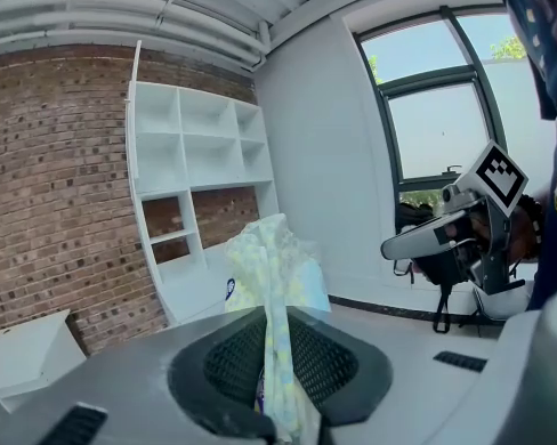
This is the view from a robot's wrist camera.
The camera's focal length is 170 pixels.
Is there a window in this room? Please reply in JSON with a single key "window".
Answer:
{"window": "yes"}
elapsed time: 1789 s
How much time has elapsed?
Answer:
1789 s
How far is point 333,251 from me, looking through this camera? Use meters.
Answer:
1.49 m
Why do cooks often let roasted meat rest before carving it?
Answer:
Resting helps the meat hold on to its juices when it is cut.
Please report the distance between the lens and the pack at pixel 274,277. Use meters.
Answer:
0.10 m
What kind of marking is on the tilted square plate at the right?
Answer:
It has a black-and-white blocky pattern, like a printed square tag.
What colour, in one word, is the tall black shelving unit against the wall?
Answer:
White
